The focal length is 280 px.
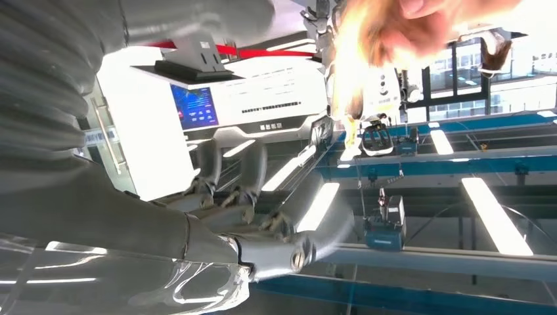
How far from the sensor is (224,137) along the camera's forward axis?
8.26 metres

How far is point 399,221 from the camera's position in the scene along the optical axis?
6.609ft

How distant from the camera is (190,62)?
4.009ft

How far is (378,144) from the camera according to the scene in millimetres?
1973

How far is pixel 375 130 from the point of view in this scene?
6.451 feet

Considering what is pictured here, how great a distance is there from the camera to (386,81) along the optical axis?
1.76 m

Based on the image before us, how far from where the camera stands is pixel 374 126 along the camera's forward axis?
1.95 metres

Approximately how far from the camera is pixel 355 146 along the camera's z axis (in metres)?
2.01
